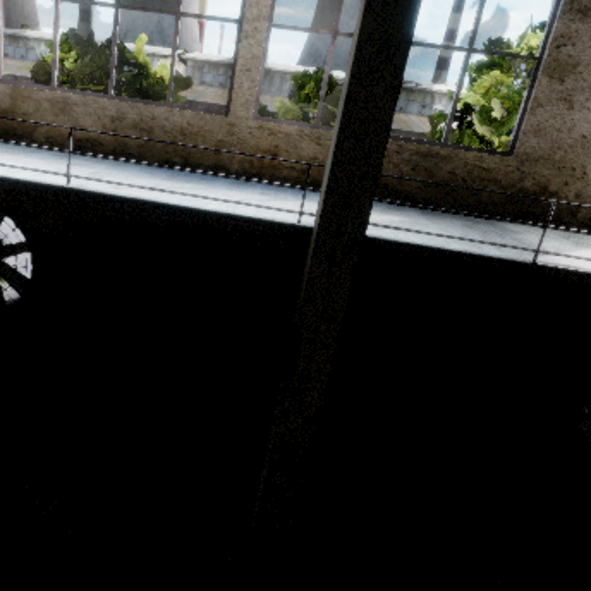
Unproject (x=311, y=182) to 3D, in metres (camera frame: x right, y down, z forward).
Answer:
(0.17, -1.73, 8.46)

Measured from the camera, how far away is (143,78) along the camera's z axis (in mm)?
23955

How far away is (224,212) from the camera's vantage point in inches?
239

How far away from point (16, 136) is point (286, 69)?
143 feet

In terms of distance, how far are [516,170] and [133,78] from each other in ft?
66.1

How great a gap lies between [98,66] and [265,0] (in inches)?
643

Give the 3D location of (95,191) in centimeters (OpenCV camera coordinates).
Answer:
(-230, -120, 592)

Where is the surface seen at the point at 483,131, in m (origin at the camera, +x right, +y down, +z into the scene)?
(7.34, -6.77, 23.94)

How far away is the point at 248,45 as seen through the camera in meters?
7.75

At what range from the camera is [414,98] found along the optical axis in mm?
49698

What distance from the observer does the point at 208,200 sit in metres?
6.56

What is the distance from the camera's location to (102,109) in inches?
313

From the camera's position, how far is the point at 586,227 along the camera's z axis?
882 cm

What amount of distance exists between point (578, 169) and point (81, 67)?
1910 centimetres

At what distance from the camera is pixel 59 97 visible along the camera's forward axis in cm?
786

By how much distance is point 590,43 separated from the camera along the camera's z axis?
7969 mm
